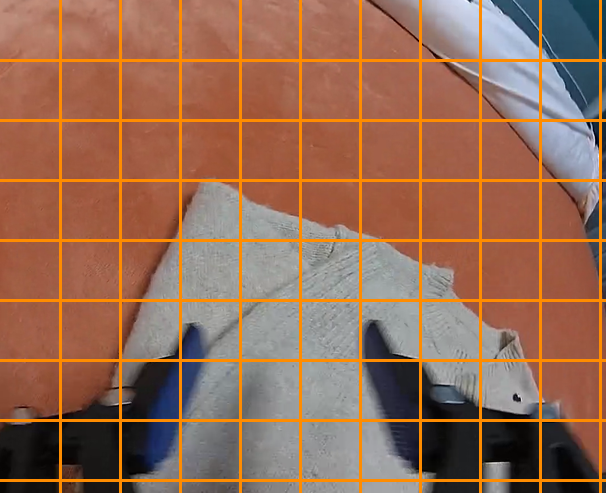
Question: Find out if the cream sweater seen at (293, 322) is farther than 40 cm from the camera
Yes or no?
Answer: No.

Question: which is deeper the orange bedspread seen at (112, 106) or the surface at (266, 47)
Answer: The surface at (266, 47).

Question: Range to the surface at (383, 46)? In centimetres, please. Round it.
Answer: Approximately 52 cm.

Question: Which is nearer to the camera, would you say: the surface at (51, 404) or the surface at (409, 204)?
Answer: The surface at (51, 404).

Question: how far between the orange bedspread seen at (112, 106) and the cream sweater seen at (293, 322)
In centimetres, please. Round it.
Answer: Approximately 18 cm.

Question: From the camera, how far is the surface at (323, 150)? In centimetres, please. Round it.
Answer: Approximately 30 cm.

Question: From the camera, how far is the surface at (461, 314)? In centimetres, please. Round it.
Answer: Approximately 30 cm.

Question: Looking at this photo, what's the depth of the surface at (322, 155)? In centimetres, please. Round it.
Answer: Approximately 29 cm.

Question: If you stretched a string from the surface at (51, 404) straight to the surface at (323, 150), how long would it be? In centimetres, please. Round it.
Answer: Approximately 27 cm.

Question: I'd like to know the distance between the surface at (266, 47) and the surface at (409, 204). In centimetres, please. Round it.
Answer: Approximately 22 cm.

